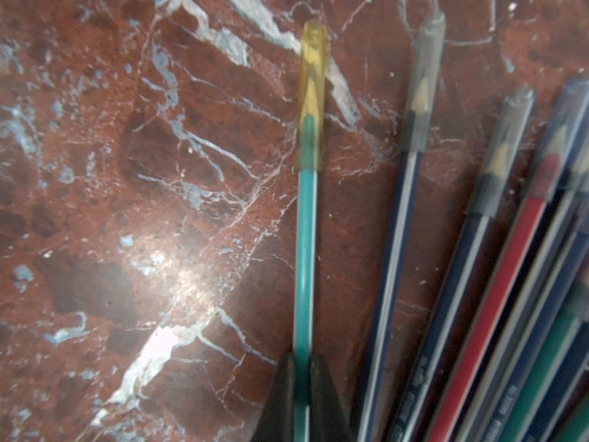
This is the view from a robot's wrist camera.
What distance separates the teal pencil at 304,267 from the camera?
Approx. 9.2 cm
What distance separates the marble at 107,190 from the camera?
Approx. 9.2 cm
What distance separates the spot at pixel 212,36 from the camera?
Approx. 9.1 cm
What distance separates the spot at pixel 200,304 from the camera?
Approx. 9.5 cm
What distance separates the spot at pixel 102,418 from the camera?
Approx. 9.5 cm
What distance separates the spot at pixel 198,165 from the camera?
Approx. 9.3 cm
